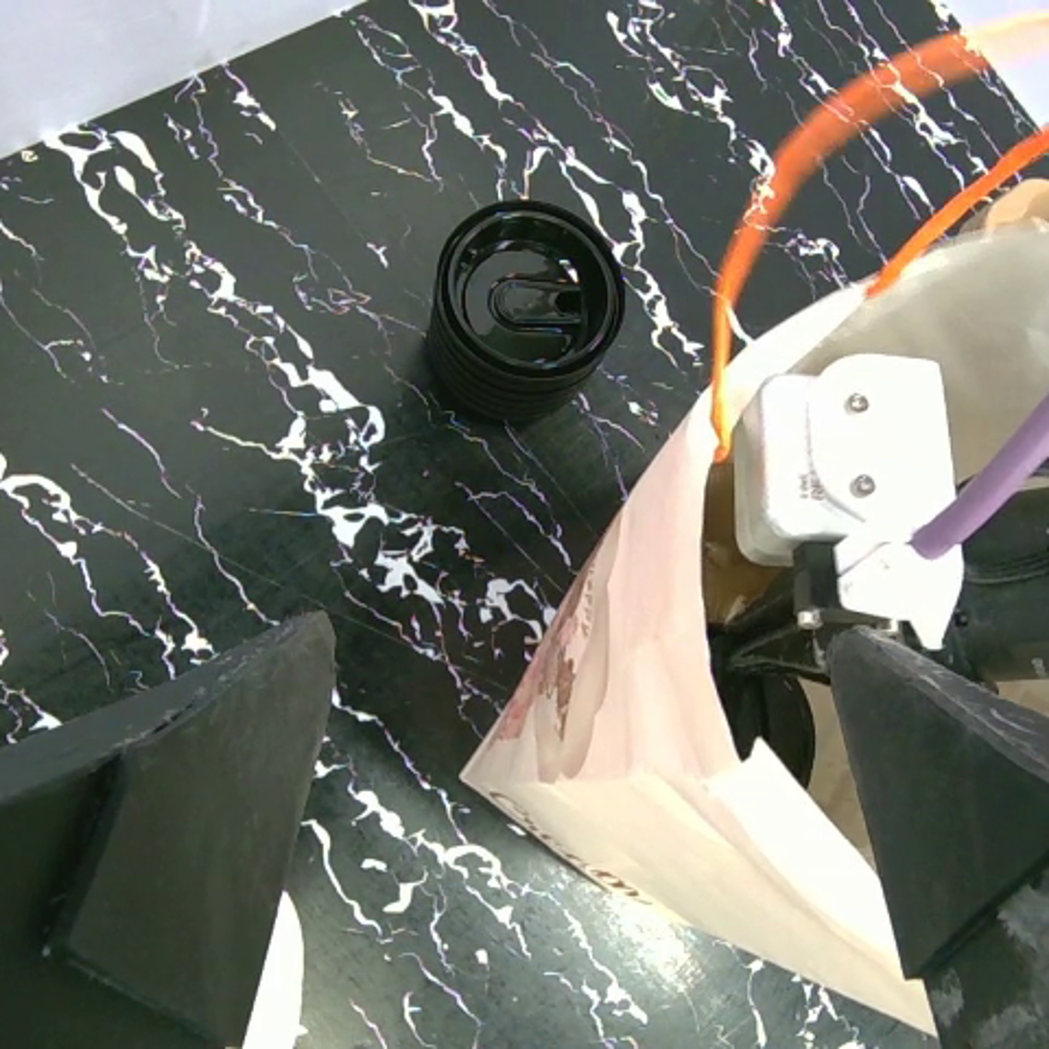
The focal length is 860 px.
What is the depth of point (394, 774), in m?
0.409
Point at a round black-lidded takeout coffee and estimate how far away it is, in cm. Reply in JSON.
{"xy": [529, 285], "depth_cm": 41.6}
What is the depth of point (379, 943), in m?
0.391
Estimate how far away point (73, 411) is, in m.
0.395
